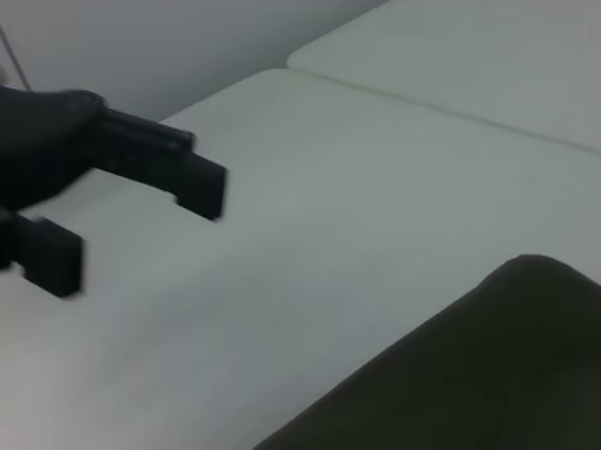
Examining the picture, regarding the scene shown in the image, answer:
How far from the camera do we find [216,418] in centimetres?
44.1

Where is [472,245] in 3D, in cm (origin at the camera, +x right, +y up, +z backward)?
(9.2, -1.1, -50.0)

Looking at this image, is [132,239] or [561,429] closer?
[561,429]

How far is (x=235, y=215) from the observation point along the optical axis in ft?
2.006

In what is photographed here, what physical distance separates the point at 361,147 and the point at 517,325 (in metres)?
0.239

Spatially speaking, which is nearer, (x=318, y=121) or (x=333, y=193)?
(x=333, y=193)

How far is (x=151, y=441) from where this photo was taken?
1.450 feet

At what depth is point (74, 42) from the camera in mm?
785

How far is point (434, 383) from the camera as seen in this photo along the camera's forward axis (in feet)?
1.369

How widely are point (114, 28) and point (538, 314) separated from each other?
499 millimetres

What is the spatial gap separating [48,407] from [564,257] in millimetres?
275

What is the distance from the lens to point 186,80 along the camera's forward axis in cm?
84.8

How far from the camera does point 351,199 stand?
58.2 centimetres

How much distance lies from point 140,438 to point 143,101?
1.473ft

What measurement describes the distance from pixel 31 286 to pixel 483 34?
405mm

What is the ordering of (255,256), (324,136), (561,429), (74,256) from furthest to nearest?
(324,136) → (255,256) → (561,429) → (74,256)

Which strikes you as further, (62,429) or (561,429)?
(62,429)

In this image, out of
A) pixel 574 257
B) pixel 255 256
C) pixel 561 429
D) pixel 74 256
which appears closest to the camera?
pixel 74 256

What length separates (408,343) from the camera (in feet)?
1.463

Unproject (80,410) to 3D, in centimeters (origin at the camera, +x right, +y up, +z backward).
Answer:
(-11.2, -9.4, -47.8)

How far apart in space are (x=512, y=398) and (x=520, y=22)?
0.433 meters

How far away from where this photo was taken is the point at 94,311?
559mm

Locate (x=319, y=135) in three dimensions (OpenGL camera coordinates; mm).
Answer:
(14, 66, -682)
